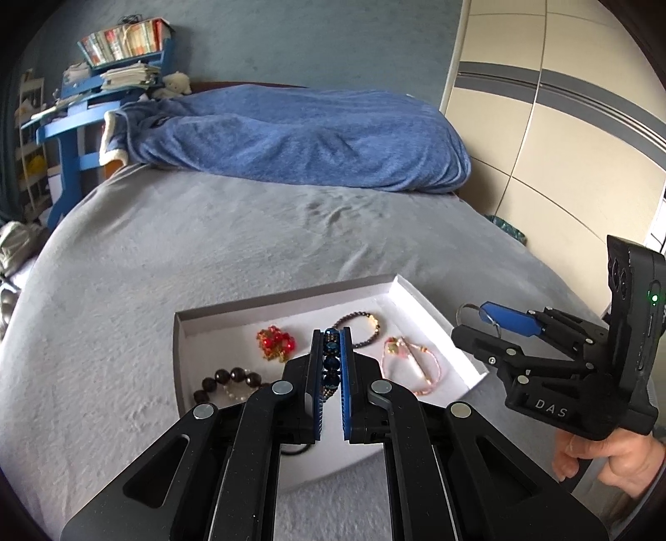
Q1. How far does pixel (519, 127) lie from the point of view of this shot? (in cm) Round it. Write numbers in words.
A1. one hundred two centimetres

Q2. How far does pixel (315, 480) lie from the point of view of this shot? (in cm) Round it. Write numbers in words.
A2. sixteen centimetres

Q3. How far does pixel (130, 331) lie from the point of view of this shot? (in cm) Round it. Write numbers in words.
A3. twenty-three centimetres

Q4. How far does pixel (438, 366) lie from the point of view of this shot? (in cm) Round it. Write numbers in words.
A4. twenty-seven centimetres

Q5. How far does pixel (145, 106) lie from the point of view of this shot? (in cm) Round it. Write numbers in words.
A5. sixty-one centimetres

